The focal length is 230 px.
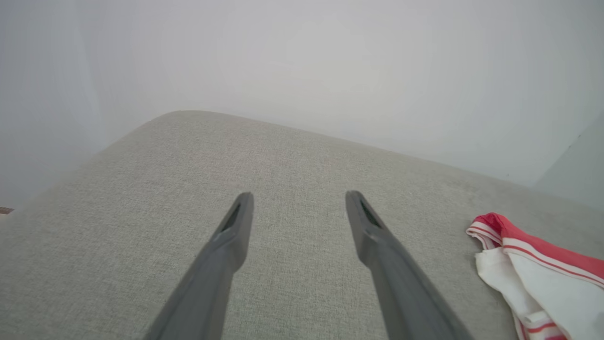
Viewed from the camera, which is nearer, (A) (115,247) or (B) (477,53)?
(A) (115,247)

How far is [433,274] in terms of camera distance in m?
0.222

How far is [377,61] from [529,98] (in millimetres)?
404

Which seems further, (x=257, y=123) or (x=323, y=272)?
(x=257, y=123)

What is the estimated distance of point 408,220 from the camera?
275 millimetres

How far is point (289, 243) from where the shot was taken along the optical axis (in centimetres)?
22.5

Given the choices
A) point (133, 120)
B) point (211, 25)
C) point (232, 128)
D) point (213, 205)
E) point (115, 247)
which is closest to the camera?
point (115, 247)

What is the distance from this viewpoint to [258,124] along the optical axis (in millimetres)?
447

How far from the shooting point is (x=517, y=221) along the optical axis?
300 millimetres

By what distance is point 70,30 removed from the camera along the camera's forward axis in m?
0.551

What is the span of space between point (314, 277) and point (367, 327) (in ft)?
0.181

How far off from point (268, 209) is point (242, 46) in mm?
451

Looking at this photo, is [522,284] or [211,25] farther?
[211,25]

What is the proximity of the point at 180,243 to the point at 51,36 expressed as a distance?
701mm

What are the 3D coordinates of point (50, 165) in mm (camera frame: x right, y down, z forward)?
(-730, 14, 637)

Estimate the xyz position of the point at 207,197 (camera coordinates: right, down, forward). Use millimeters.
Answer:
(-105, 40, 260)

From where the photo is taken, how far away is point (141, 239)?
20.5 centimetres

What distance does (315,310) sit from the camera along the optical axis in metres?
0.182

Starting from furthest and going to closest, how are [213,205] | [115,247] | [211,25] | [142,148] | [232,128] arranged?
[211,25] → [232,128] → [142,148] → [213,205] → [115,247]

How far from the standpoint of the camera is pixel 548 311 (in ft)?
0.609

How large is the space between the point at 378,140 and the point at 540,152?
1.564 ft

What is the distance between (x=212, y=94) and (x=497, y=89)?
2.373ft

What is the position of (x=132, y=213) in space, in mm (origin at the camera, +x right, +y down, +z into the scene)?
(-168, 52, 226)
